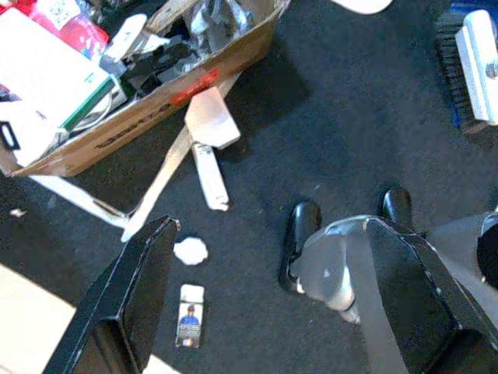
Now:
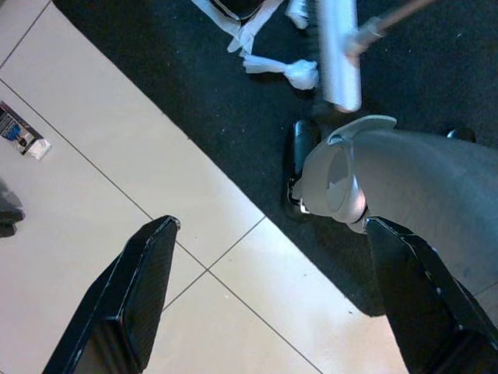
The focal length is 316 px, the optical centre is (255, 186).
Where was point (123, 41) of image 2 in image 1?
[24, 251]
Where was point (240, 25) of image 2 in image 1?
[128, 218]
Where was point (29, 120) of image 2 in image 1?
out of view
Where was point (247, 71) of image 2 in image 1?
hidden
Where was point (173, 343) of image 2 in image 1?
out of view
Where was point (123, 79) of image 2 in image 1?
[29, 284]
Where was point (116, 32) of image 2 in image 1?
[16, 245]
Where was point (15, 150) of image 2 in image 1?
out of view
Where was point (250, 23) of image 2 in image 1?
[137, 215]
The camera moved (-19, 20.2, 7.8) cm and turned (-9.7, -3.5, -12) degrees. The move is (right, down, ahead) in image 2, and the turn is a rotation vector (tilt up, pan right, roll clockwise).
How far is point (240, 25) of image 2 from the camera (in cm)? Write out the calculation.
Match in image 1: (128, 218)
Lens distortion: small
Corrected for the turn = (128, 218) rotated by (9.7, 3.5, 12) degrees = (151, 140)
Parallax in y = 140 - 25 = 115 px
Pixels from centre = 140 - 186 = -46 px
Depth = (focal length × move down - pixels from centre × move ahead) / parallax = (316 × 20.2 - (-46) × 7.8) / 115 = (6383.2 - (-358.8)) / 115 = 6742 / 115 = 58.6 cm
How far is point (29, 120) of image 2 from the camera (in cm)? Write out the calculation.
Match in image 1: out of view, so can't triangulate
Estimated depth ≈ 63.1 cm
